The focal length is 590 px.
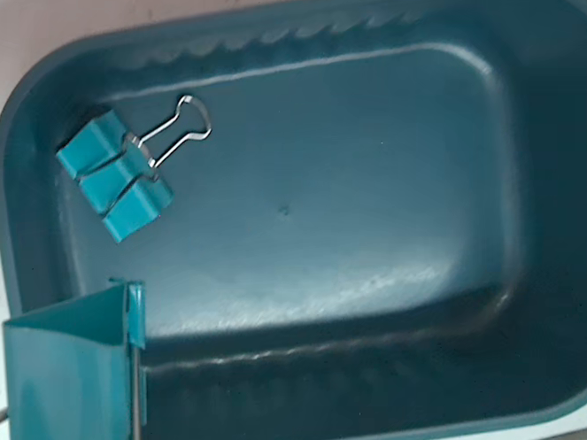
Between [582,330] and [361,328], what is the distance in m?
0.09

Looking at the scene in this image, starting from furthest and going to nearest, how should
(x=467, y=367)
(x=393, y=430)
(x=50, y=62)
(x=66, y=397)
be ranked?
(x=467, y=367), (x=393, y=430), (x=50, y=62), (x=66, y=397)

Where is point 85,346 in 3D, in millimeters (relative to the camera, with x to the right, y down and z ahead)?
(-39, 22, 106)

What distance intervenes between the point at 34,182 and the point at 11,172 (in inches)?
0.96

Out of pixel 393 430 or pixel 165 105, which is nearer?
pixel 393 430

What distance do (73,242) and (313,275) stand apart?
11.9 centimetres

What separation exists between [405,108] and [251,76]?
74 mm

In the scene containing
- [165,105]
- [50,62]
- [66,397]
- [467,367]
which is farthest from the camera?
[467,367]

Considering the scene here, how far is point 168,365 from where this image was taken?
0.959 ft

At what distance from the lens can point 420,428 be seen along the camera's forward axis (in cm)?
25.5

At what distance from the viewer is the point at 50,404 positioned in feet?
0.36

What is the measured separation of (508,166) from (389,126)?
59 millimetres

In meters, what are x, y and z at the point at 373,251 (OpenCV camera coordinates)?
(0.034, 0.014, 0.309)

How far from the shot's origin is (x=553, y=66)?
280mm

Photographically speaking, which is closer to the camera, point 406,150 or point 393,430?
point 393,430

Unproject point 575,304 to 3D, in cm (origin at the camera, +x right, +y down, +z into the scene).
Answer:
(11.3, 3.3, 29.5)

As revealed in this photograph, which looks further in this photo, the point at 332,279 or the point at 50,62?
the point at 332,279

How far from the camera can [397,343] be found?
313mm

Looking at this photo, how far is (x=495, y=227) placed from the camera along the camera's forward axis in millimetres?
320

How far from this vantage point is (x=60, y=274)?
0.868 ft

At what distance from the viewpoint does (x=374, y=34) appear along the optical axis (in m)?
0.28

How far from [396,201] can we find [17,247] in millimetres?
180

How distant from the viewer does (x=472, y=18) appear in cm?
27.2
